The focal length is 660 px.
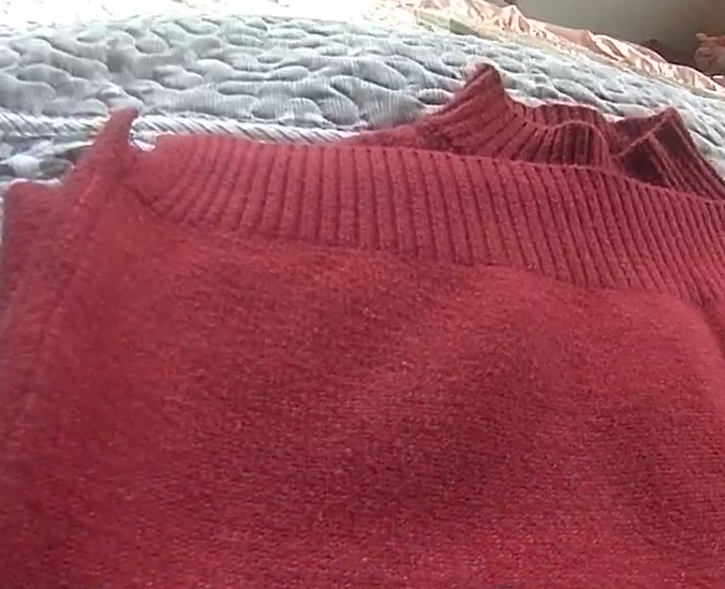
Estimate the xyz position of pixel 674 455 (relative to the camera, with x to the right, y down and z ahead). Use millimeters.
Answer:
(104, 47, 196)

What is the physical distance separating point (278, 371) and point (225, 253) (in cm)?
5.1

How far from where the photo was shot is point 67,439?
14.3 centimetres

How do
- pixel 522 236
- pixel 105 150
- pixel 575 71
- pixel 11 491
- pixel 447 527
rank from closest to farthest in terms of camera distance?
1. pixel 11 491
2. pixel 447 527
3. pixel 105 150
4. pixel 522 236
5. pixel 575 71

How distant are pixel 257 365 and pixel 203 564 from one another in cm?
6.5

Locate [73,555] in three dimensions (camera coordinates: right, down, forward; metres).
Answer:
(-0.062, 0.055, 0.124)

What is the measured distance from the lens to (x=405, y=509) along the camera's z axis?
0.164 m

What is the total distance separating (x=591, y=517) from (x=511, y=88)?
0.249 meters

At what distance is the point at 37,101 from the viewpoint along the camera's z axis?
0.926 feet

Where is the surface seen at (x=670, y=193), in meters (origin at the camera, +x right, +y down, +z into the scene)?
(0.153, -0.056, 0.300)

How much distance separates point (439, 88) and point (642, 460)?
218 mm

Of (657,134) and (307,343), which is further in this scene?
(657,134)

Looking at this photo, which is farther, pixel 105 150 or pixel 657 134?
pixel 657 134

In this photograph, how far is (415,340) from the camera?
0.209 m

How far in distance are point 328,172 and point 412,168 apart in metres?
0.036

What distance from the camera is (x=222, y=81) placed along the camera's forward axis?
1.055 ft

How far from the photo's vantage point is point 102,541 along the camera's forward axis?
130 mm

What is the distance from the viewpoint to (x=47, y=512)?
0.417 feet

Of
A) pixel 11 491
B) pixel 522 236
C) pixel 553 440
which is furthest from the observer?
pixel 522 236

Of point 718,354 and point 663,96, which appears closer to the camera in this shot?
point 718,354

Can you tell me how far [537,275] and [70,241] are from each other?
167mm

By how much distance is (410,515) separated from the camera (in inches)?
6.38

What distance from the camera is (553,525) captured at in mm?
169
